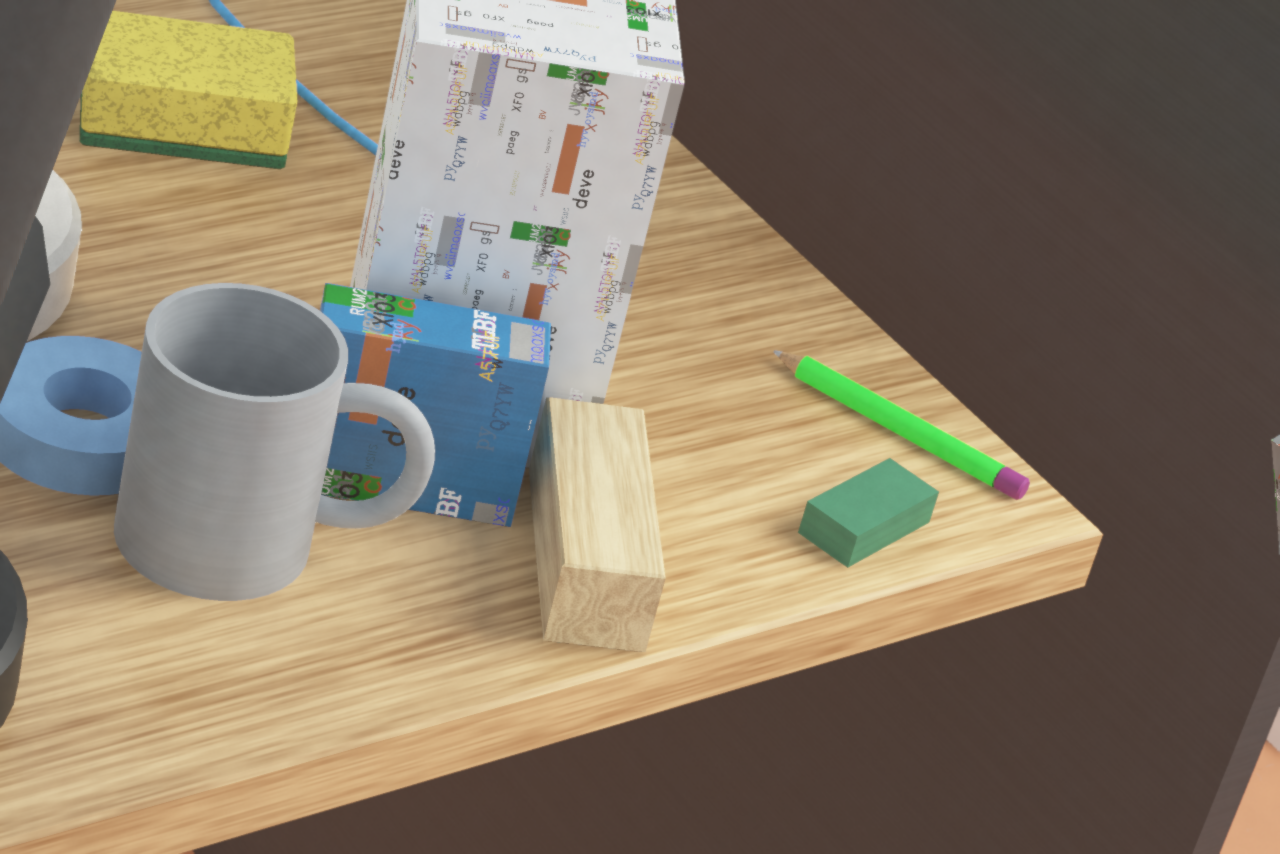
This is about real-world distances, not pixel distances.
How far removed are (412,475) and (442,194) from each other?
0.339ft

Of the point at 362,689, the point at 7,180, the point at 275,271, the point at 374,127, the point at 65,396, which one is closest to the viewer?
the point at 7,180

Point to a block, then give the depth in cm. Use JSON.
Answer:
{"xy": [595, 526], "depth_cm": 128.5}

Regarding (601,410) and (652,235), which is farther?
(652,235)

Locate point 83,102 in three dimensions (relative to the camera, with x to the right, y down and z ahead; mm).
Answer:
(-228, -133, 1482)

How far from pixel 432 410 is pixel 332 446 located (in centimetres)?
4.0

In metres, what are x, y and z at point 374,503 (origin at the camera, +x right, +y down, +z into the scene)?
(-0.094, 0.027, 1.280)

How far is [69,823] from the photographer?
1.159m

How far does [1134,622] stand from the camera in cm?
159.7

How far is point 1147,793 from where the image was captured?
161.2cm

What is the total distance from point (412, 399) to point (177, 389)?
0.359 ft

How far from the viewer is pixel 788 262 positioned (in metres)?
1.525

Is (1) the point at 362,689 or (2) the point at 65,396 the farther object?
(2) the point at 65,396

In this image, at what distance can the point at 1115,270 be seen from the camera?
156.3 centimetres

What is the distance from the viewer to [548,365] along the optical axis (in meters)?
1.293

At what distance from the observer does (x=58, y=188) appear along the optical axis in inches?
54.69

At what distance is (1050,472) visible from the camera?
162.3cm

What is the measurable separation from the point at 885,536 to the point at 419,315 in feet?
0.664
